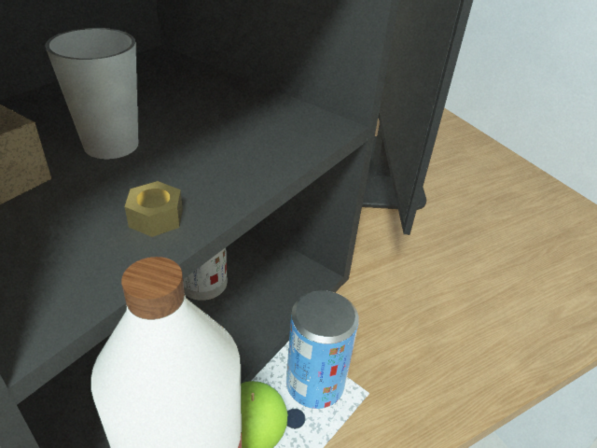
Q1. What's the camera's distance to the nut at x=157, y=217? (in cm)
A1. 37.8 centimetres

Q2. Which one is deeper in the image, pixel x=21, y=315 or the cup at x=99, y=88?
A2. the cup at x=99, y=88

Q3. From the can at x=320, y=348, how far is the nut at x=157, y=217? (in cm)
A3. 20.2 centimetres

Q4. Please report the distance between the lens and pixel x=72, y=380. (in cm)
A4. 54.0 centimetres

